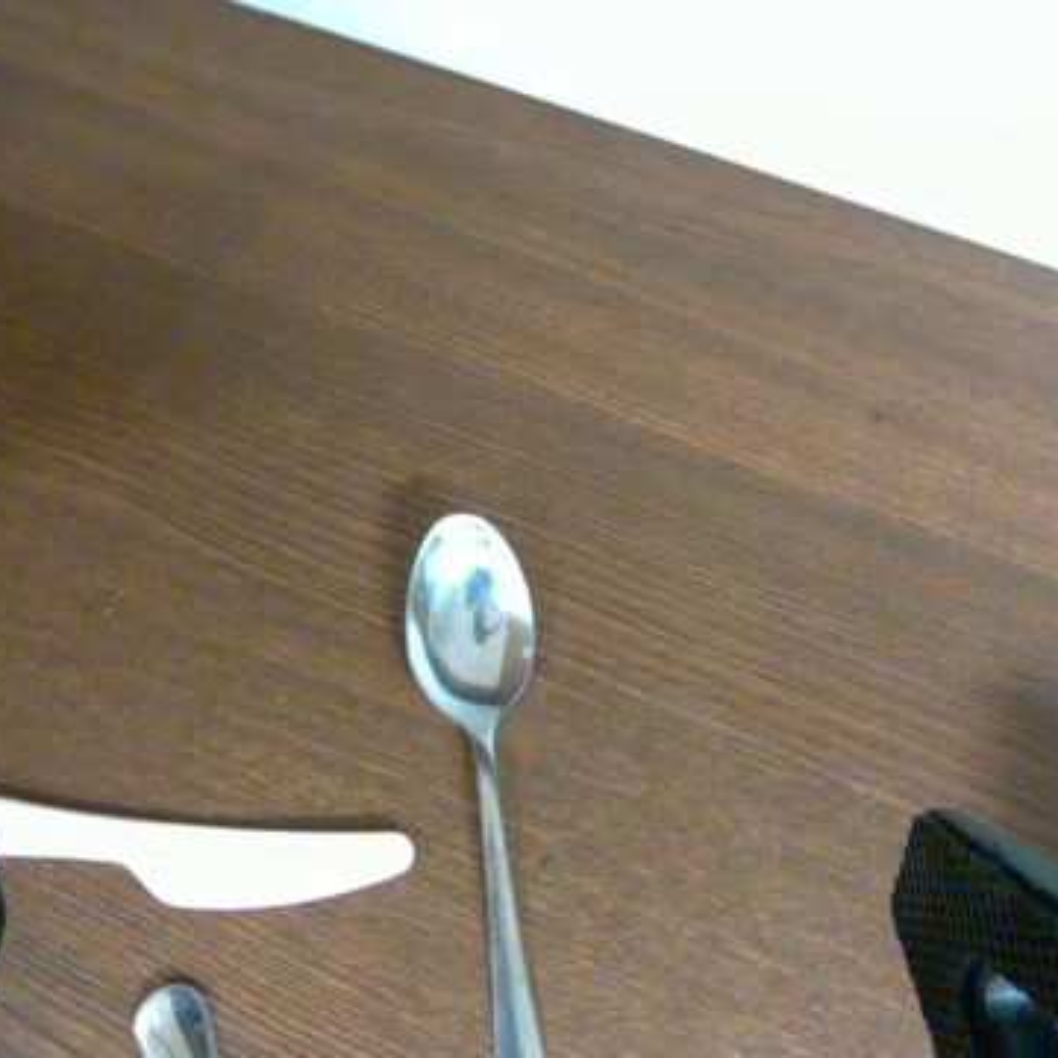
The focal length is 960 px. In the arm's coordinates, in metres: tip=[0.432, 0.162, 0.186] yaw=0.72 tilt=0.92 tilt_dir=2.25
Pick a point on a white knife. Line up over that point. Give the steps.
White knife: at (104, 856)
Spot straight below the gripper: (412, 960)
Offset right in the picture ≈ -0.090 m
Offset up in the picture ≈ 0.027 m
Picture right, in the arm's axes = (cos(yaw), sin(yaw)) = (cos(0.72), sin(0.72)) = (0.752, 0.659)
Picture up, in the arm's axes = (-sin(yaw), cos(yaw)) = (-0.659, 0.752)
Move = offset right × picture right + offset up × picture up = -0.090 × (0.752, 0.659) + 0.027 × (-0.659, 0.752) = (-0.085, -0.039) m
New position = tip + move = (0.432, 0.162) + (-0.085, -0.039) = (0.347, 0.123) m
Distance to move = √((-0.085)² + (-0.039)²) = 0.094 m
Lined up before moving (within 0.02 m)? 0.094 ≥ 0.02, so no
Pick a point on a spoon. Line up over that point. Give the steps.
Spoon: at (474, 630)
Spot straight below the gripper: (412, 960)
Offset right in the picture ≈ 0.017 m
Offset up in the picture ≈ 0.093 m
Picture right, in the arm's axes = (cos(yaw), sin(yaw)) = (cos(0.72), sin(0.72)) = (0.752, 0.659)
Picture up, in the arm's axes = (-sin(yaw), cos(yaw)) = (-0.659, 0.752)
Move = offset right × picture right + offset up × picture up = 0.017 × (0.752, 0.659) + 0.093 × (-0.659, 0.752) = (-0.049, 0.081) m
New position = tip + move = (0.432, 0.162) + (-0.049, 0.081) = (0.383, 0.243) m
Distance to move = √((-0.049)² + 0.081²) = 0.095 m
Lined up before moving (within 0.02 m)? 0.095 ≥ 0.02, so no
